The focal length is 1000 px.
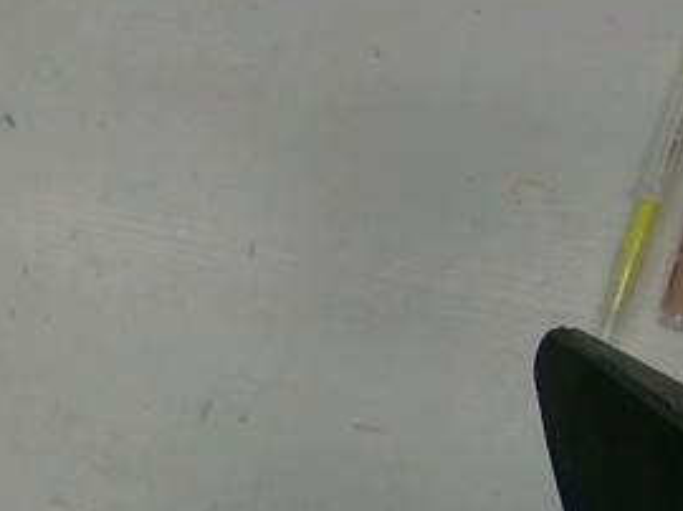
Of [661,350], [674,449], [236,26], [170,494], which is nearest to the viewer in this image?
[674,449]

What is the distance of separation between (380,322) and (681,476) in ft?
0.917

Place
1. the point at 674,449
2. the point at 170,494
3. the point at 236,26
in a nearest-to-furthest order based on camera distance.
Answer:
the point at 674,449 → the point at 170,494 → the point at 236,26

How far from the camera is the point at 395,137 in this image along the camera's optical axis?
0.393 metres

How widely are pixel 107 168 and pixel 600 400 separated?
32.3 cm

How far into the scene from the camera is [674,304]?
35.9 centimetres

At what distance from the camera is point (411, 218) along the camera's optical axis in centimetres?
38.7

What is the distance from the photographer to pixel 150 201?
0.410 metres

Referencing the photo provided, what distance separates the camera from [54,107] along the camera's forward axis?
426mm

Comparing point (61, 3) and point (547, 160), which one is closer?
point (547, 160)

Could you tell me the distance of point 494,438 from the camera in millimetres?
368

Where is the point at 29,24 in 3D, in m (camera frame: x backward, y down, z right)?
(-0.436, -0.105, -0.142)

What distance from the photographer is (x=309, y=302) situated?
0.390 meters

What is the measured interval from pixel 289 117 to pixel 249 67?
0.029 m

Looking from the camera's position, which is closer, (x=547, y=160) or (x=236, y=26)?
(x=547, y=160)

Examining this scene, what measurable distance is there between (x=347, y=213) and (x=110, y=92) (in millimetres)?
120

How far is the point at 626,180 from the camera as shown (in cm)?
37.2

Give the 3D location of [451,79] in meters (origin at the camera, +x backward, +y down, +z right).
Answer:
(-0.392, -0.069, 0.043)

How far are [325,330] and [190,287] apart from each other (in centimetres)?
5.8

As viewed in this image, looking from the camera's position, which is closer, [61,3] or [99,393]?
[99,393]

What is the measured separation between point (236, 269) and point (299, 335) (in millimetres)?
37

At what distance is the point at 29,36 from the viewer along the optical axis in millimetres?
435

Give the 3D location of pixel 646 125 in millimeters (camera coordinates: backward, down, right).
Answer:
(-374, -48, 112)
